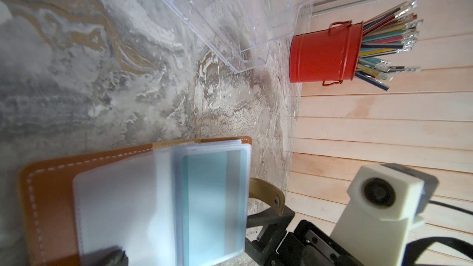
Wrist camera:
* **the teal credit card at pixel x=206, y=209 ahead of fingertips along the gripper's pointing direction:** 42 mm
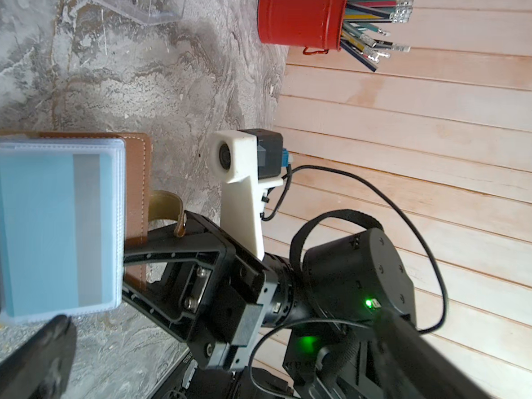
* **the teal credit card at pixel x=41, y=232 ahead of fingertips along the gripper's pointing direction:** 53 mm
